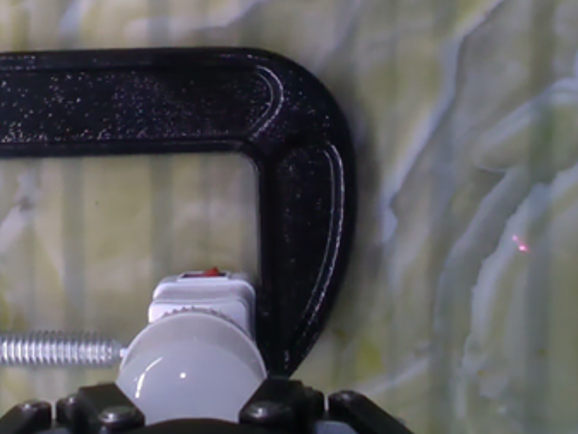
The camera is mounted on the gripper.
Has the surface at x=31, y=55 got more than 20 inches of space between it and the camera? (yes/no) No.
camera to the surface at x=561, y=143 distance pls 13.2 inches.
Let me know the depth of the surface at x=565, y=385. 13.7 inches.
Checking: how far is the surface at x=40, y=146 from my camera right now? 12.6 inches.
